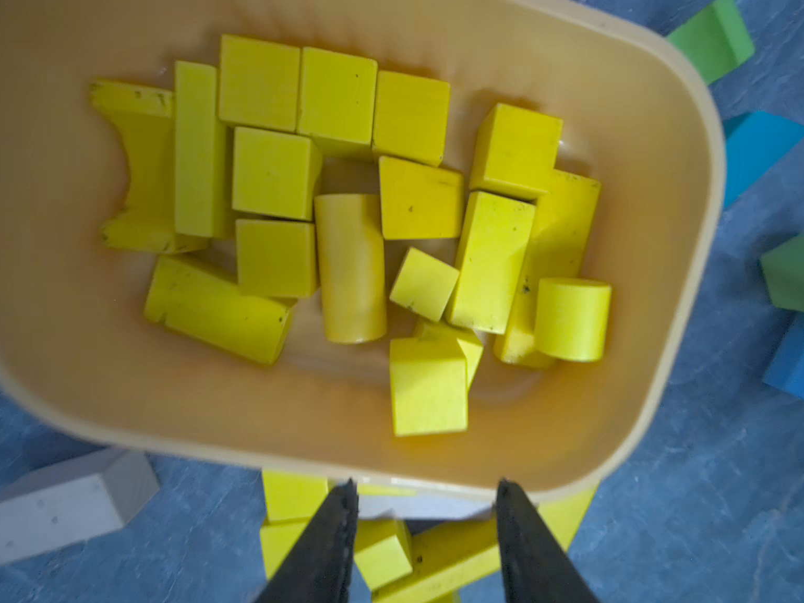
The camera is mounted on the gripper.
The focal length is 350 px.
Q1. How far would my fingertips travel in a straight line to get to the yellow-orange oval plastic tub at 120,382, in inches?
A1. 4.9 in.

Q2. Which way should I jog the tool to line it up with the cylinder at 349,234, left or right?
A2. Left.

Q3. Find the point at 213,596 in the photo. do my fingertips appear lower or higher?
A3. Higher.

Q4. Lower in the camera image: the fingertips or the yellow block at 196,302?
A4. The fingertips.

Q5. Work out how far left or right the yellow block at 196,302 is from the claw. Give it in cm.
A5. Left by 10.1 cm.

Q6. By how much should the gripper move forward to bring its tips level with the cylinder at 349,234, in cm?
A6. 8.4 cm.

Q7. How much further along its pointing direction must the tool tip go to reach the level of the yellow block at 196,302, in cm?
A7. 8.2 cm.

